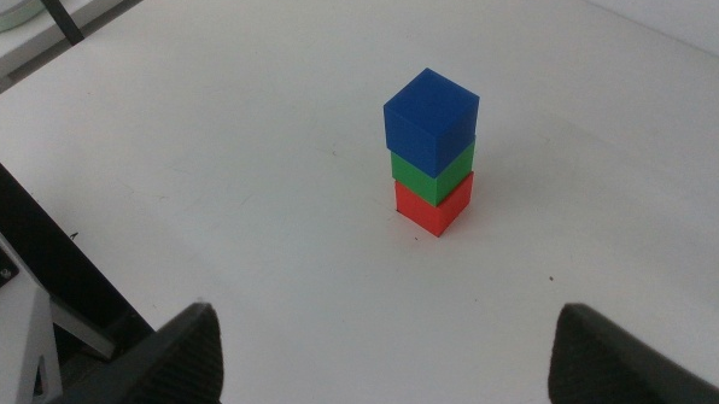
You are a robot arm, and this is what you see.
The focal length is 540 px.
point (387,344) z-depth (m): 0.448
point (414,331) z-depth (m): 0.453
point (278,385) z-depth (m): 0.436
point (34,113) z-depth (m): 0.625
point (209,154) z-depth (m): 0.573
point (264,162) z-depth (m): 0.562
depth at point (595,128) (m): 0.559
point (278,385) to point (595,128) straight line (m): 0.395
